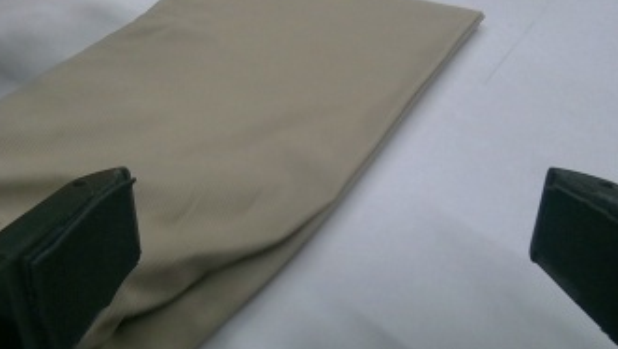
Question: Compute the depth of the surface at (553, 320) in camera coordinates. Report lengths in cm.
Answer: Around 13.0 cm.

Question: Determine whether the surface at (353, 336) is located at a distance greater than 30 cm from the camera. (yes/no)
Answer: no

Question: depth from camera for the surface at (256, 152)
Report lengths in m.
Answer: The camera is 0.183 m from the surface at (256, 152).

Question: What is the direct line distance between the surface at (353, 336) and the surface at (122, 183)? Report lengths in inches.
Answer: Estimated: 3.4 in.

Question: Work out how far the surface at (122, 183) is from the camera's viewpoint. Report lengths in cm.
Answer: Its depth is about 8.2 cm.

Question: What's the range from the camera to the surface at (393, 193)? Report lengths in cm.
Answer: The depth is 16.6 cm.

